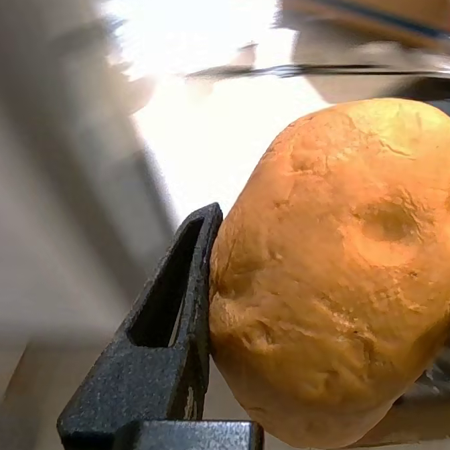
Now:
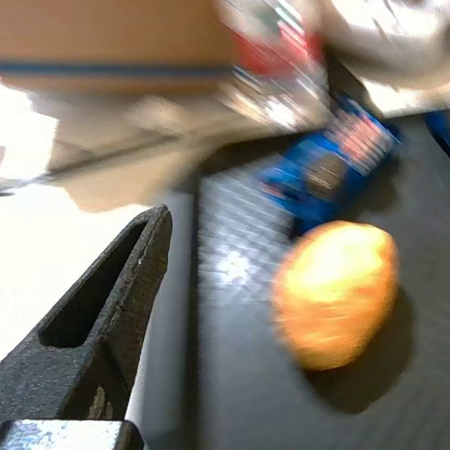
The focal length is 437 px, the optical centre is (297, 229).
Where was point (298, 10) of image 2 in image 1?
out of view
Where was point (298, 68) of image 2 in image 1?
out of view
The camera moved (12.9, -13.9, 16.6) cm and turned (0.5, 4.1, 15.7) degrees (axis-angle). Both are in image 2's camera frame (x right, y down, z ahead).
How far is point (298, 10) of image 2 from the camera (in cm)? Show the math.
Match in image 1: out of view, so can't triangulate
Depth by eye ~ 36.2 cm
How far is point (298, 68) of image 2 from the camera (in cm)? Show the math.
Match in image 1: out of view, so can't triangulate
Depth by eye ~ 39.7 cm
